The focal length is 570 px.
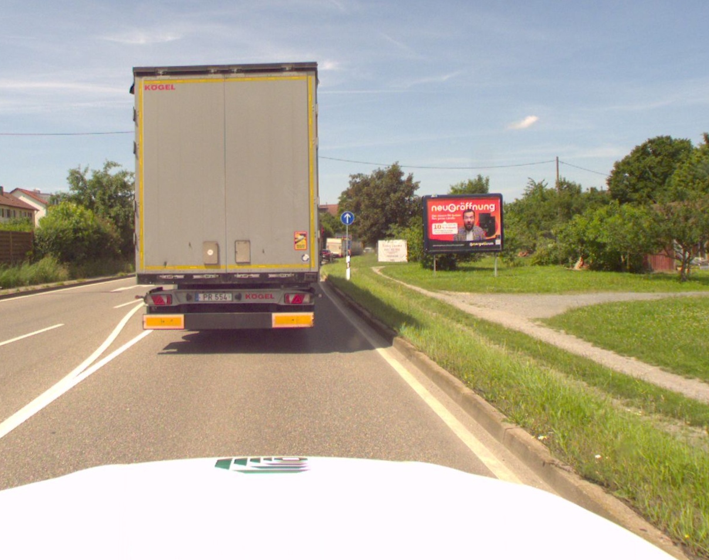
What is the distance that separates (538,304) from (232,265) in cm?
1325

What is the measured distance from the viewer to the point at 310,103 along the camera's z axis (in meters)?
7.66

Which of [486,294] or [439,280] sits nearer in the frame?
[486,294]

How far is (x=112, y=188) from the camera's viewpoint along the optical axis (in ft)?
98.8

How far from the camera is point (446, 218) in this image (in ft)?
95.0

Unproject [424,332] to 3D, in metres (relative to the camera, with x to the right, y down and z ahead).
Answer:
(0.89, 0.71, 8.40)

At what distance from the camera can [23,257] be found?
20672 mm

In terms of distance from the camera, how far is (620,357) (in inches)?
405

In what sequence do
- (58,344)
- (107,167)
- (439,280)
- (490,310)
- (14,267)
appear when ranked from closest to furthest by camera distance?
(58,344) < (490,310) < (14,267) < (439,280) < (107,167)

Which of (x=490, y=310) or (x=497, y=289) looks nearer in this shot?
(x=490, y=310)

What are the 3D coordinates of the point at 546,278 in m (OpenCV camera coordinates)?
(8.24, -0.17, 27.56)

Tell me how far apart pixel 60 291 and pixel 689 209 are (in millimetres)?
25126

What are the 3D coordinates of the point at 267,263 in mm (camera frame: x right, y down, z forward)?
(-1238, -231, 7738)

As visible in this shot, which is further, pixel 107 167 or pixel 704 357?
pixel 107 167

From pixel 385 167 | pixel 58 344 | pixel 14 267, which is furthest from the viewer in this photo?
pixel 385 167

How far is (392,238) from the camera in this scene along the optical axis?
48.0 m

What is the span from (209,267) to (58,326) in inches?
183

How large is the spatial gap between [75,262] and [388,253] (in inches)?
1135

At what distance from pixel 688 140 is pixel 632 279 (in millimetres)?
51084

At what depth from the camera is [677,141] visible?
221ft

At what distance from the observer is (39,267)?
19811 millimetres

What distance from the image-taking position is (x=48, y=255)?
837 inches

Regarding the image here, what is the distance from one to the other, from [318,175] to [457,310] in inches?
357
